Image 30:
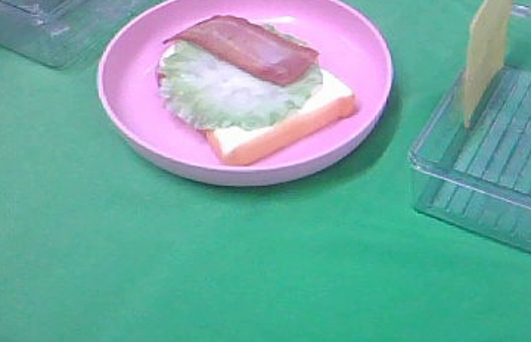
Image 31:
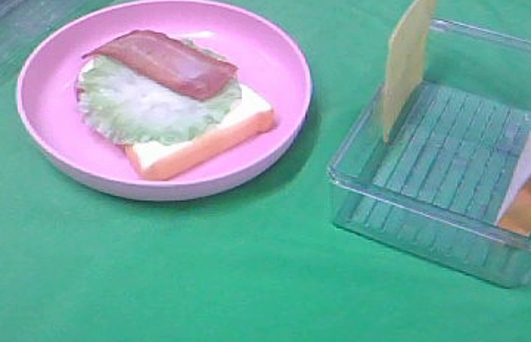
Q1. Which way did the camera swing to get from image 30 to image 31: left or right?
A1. Right

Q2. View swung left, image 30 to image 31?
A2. No

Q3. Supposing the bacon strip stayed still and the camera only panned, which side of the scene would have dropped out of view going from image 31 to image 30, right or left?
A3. Right

